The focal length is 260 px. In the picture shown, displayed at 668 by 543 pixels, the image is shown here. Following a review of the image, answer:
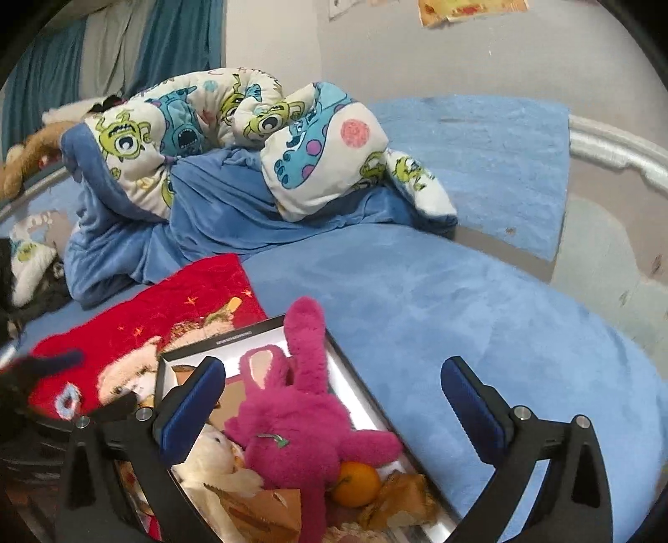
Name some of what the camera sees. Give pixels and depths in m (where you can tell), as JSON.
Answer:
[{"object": "white plush", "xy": [217, 455], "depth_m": 0.132}, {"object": "crumpled quilt", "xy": [251, 138], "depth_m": 0.690}, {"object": "pink plush", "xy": [309, 422], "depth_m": 0.156}, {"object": "small ring", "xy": [67, 401]}, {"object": "blue bed", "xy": [459, 318], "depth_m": 0.338}]

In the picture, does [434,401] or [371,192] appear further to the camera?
[371,192]

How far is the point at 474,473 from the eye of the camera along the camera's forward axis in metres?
0.157

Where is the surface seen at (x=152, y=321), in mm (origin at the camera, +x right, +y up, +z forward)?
(-327, -68, 380)

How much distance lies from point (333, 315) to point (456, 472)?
0.270m

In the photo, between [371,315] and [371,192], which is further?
[371,192]

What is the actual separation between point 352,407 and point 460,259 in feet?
1.284

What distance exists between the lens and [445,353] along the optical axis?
28.9cm

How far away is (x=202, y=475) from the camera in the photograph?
11.1cm

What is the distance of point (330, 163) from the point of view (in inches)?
22.90

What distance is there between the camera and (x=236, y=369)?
0.913 feet

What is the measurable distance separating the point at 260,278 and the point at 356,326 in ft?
0.781

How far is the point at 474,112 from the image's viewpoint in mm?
490

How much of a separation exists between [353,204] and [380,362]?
51.0cm

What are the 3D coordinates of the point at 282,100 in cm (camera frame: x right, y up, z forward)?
(-15.2, 55.8, 62.7)

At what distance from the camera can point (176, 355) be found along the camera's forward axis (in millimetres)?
273

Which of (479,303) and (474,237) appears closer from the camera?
(479,303)

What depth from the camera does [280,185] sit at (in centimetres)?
61.6
